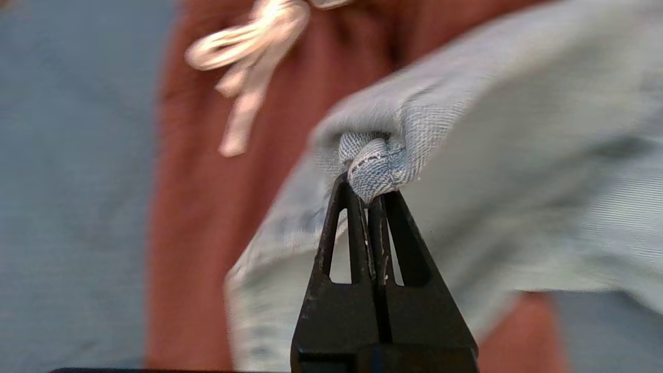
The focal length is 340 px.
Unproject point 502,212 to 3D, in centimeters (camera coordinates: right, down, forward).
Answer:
(9.1, 1.4, 17.6)

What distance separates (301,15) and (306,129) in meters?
0.061

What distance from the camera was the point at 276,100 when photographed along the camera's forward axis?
19.3 cm

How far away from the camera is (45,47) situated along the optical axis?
225 millimetres

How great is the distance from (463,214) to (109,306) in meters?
0.222

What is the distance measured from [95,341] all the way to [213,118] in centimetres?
16.2

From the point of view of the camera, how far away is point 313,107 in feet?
0.630

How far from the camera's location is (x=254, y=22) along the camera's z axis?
180mm

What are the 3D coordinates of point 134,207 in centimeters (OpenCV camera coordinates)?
(-12.5, 1.3, 21.0)

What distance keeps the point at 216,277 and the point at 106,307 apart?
80mm

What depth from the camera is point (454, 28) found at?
0.577ft

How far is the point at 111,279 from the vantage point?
0.690 feet

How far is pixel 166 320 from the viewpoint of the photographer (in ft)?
0.655

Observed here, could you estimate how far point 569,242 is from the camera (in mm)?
173

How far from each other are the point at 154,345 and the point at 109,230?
0.077 m

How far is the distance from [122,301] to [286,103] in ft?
0.531

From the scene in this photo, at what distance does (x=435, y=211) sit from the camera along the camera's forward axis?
179 mm

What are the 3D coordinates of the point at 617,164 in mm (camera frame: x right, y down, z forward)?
(146, -11, 168)
